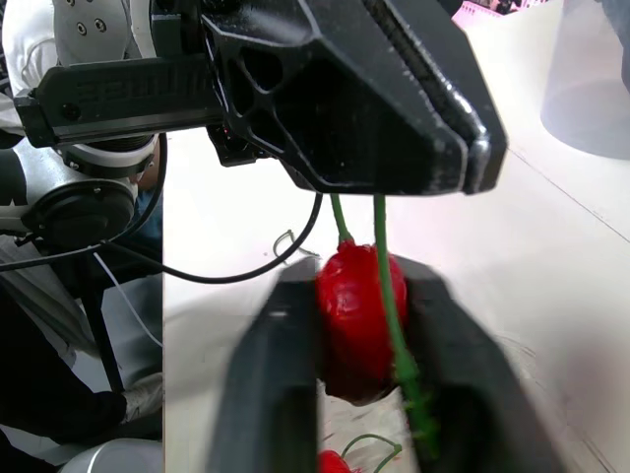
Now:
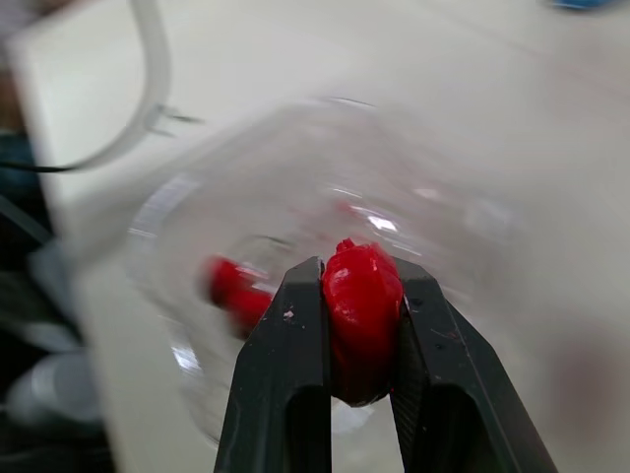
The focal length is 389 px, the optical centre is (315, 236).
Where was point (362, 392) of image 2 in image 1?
on the gripper
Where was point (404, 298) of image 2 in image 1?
on the gripper
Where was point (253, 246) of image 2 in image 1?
[378, 453]
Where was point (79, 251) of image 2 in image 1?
[187, 375]
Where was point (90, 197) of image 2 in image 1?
[211, 315]
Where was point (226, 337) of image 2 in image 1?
out of view
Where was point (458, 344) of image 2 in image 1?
on the gripper
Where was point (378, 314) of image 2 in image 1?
on the gripper
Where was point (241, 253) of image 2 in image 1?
[363, 457]
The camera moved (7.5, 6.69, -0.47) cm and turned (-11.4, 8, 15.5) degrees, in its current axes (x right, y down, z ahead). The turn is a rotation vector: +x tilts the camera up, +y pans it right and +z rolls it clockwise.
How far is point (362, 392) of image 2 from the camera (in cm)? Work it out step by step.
Match in image 1: it moves with the camera, so can't triangulate
Depth ≈ 7.2 cm
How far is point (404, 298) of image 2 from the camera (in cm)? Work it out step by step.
Match in image 1: it moves with the camera, so can't triangulate
Depth ≈ 7.2 cm
